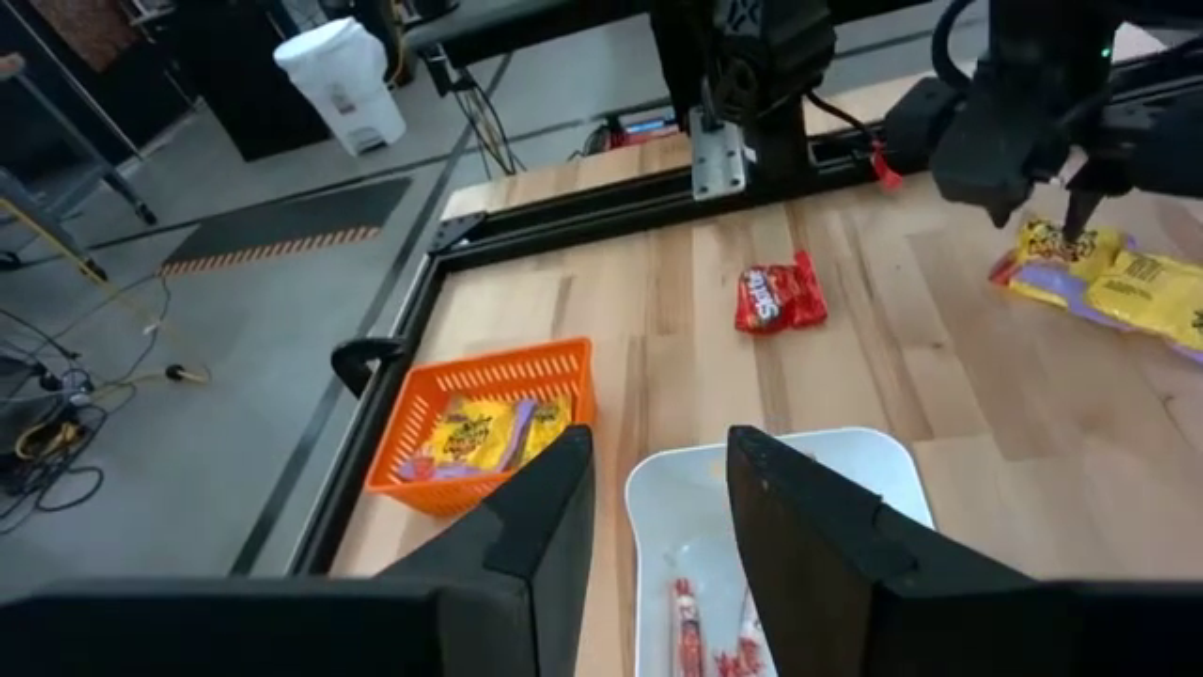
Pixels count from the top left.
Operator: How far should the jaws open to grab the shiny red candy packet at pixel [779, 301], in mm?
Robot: 66 mm.
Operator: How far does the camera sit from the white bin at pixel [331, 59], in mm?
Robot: 3123 mm.
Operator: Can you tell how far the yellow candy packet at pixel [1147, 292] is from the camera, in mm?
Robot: 373 mm.
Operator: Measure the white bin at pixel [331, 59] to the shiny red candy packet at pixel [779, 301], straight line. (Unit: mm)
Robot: 3402 mm.
